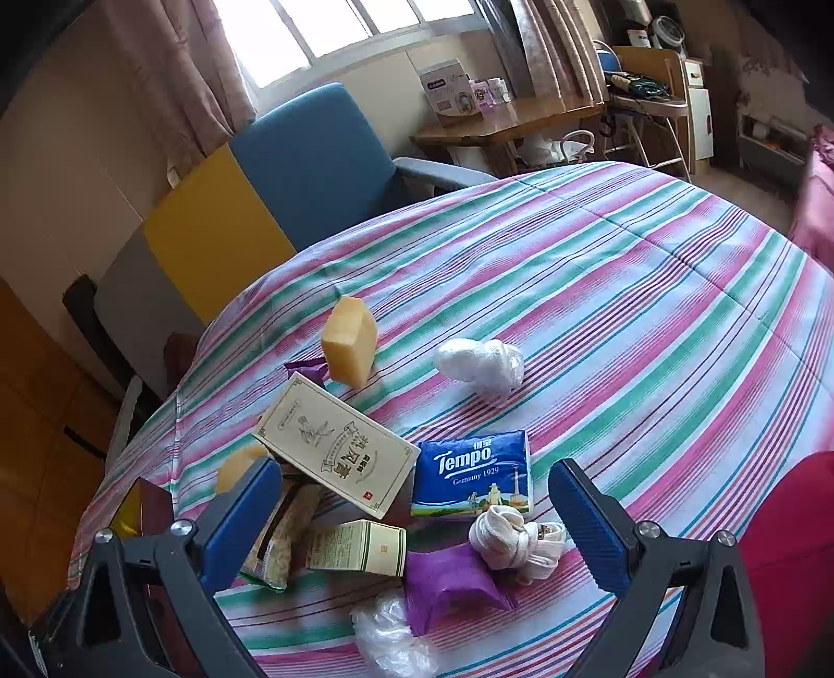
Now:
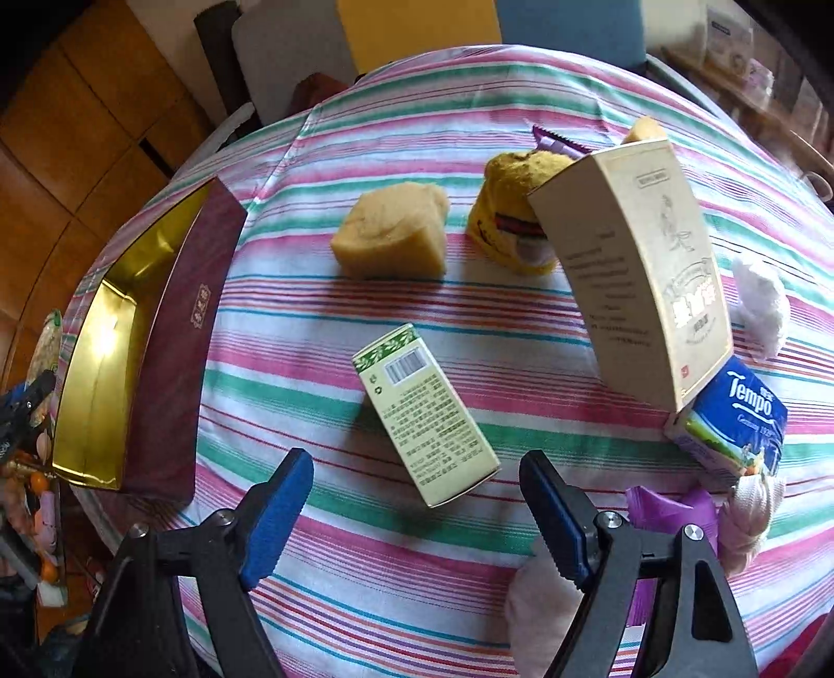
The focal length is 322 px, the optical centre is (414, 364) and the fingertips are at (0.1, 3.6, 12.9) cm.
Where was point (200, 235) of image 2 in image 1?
[149, 517]
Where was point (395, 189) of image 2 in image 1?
[241, 450]
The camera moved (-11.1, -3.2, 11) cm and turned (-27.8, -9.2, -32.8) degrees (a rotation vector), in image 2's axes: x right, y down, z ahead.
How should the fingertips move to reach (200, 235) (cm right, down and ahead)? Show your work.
Match in image 1: (149, 517)
Lens distortion: too large to triangulate
Estimated depth ≈ 20.0 cm
Right of the camera ≈ -17.1 cm
Down from the camera ≈ -10.3 cm
From the fingertips = (right, down, depth) - fingertips = (-17.1, -10.3, 20.0) - (0.1, 3.6, 12.9) = (-17.2, -13.9, 7.1) cm
Is that point where the fingertips would close? no
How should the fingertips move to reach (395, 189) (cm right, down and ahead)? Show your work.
Match in image 1: (241, 450)
Lens distortion: too large to triangulate
Estimated depth ≈ 18.2 cm
Right of the camera ≈ -1.2 cm
Down from the camera ≈ -11.1 cm
From the fingertips = (right, down, depth) - fingertips = (-1.2, -11.1, 18.2) - (0.1, 3.6, 12.9) = (-1.3, -14.7, 5.3) cm
Is that point where the fingertips would close? no
